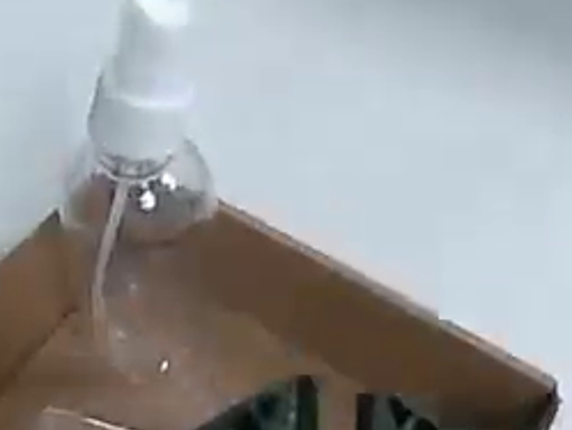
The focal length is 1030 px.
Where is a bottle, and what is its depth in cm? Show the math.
Pixel: (138, 189)
Edges: (76, 163), (215, 203)
Span in pixels = √((215 - 76)² + (203 - 163)²) = 145 px
Real span ≈ 3.6 cm
Distance from the camera = focal length × real span / span in pixels = 1030 × 3.6 / 145 = 25.6 cm
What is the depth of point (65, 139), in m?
0.39
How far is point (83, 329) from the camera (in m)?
0.34
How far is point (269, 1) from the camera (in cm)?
44.4
